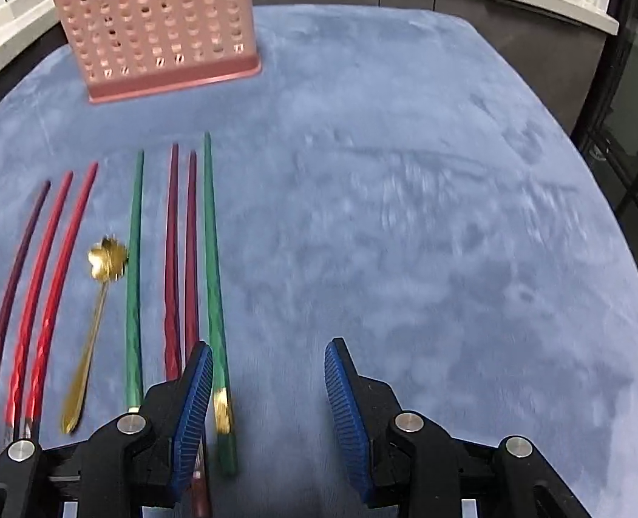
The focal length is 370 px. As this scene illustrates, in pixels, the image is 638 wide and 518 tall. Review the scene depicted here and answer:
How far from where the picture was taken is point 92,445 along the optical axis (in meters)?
0.06

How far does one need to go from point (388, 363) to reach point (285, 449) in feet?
0.21

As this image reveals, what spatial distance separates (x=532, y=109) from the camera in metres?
0.32

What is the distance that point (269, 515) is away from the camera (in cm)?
13.4

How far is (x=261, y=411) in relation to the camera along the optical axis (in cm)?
16.2

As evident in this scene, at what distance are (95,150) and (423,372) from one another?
301 mm

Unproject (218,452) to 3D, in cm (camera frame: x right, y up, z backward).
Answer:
(-4.3, -8.7, -14.9)

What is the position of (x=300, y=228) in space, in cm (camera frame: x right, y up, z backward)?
(-1.1, 1.8, -22.4)

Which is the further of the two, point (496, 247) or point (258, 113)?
point (258, 113)

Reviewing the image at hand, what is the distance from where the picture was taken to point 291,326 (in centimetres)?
18.8

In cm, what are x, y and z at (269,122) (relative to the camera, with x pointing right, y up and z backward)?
(-3.7, 11.0, -28.7)

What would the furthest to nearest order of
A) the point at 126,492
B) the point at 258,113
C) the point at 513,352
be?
the point at 258,113 → the point at 513,352 → the point at 126,492

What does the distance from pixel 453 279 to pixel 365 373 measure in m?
0.08

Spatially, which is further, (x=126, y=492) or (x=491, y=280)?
(x=491, y=280)

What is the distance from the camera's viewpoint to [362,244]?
0.22 meters

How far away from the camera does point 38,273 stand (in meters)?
0.20

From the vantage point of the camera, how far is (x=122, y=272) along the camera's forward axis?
20.3cm

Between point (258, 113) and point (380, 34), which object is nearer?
point (258, 113)

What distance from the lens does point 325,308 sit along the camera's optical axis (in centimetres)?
19.4

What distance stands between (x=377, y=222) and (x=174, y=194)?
0.14 m

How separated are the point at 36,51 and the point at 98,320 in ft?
2.24

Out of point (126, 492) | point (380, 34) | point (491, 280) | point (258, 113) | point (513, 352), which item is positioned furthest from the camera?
point (380, 34)

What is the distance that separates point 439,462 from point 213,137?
0.890 ft
